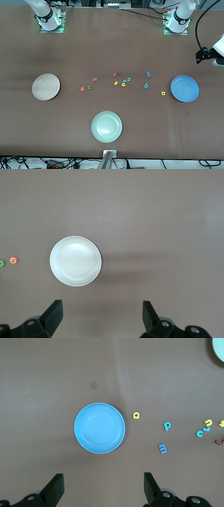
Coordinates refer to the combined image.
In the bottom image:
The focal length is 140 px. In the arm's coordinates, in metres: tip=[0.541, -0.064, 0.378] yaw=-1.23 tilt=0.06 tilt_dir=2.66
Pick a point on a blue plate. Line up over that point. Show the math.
Blue plate: pixel (100, 428)
Spot straight below the gripper: (114, 427)
Offset right in the picture ≈ -0.057 m
Offset up in the picture ≈ -0.003 m
Picture right, in the arm's axes = (cos(yaw), sin(yaw)) = (cos(-1.23), sin(-1.23)) = (0.334, -0.942)
Picture up, in the arm's axes = (-sin(yaw), cos(yaw)) = (0.942, 0.334)
Move = offset right · picture right + offset up · picture up = -0.057 · (0.334, -0.942) + (-0.003) · (0.942, 0.334) = (-0.022, 0.053) m
Goal = tip + move = (0.541, -0.064) + (-0.022, 0.053) = (0.519, -0.011) m
Length of the move = √((-0.022)² + 0.053²) = 0.057 m
Lined up already (within 0.02 m)? 0.057 ≥ 0.02, so no
